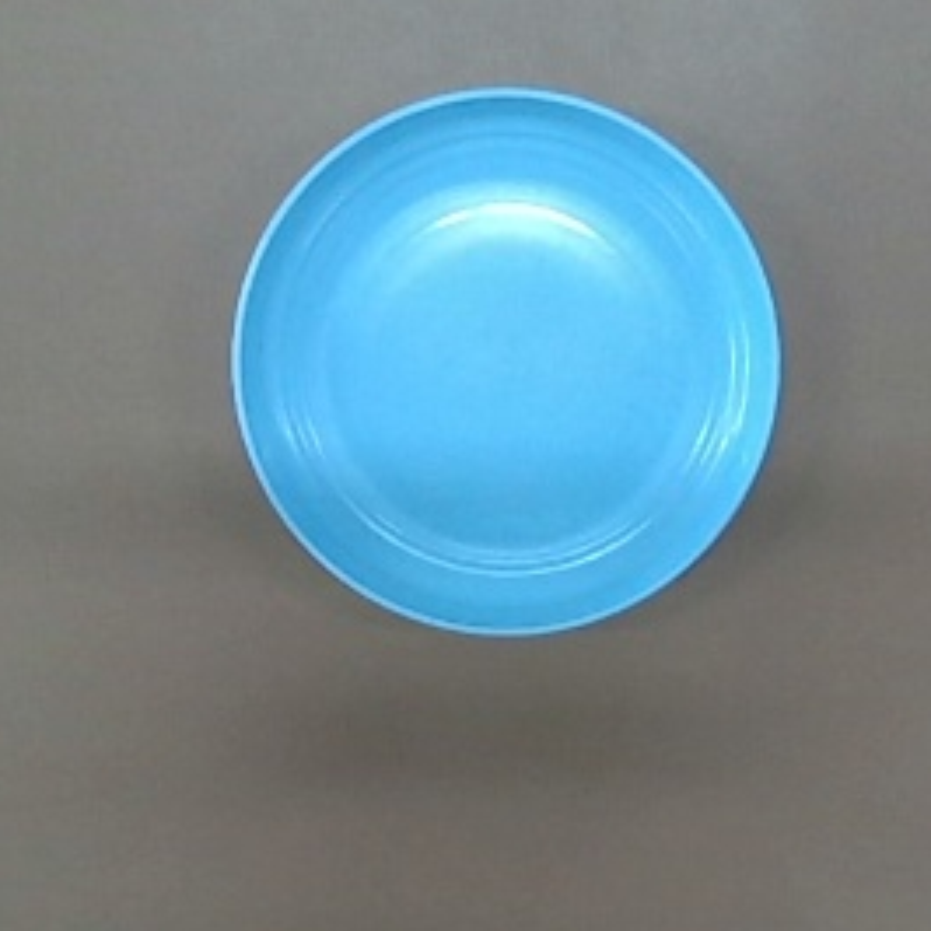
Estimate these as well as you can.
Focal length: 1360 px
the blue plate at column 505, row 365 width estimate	0.20 m
